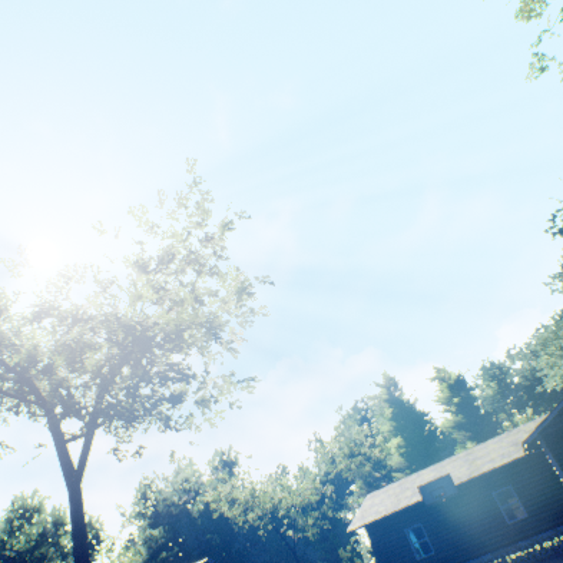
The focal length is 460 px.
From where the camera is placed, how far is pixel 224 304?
784 inches

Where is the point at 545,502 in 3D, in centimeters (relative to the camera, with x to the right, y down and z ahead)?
(1286, 1084, 2058)

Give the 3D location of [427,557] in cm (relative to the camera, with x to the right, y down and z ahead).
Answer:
(760, 1446, 2180)

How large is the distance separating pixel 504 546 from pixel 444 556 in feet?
9.79

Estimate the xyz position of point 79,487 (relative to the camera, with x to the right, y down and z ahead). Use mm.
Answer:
(-7569, 7867, 16630)

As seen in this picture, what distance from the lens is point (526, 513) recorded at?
2070 cm

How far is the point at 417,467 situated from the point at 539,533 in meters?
37.0

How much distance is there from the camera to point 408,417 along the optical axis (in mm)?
57527

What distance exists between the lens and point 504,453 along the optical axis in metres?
22.6

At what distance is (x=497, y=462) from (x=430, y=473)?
223 inches

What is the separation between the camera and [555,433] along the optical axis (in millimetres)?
18618

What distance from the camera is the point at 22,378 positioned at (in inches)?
809

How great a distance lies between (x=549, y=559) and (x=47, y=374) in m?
24.8

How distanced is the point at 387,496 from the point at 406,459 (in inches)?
1246

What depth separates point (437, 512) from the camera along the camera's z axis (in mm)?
22550

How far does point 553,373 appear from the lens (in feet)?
123

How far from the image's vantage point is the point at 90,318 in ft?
63.8
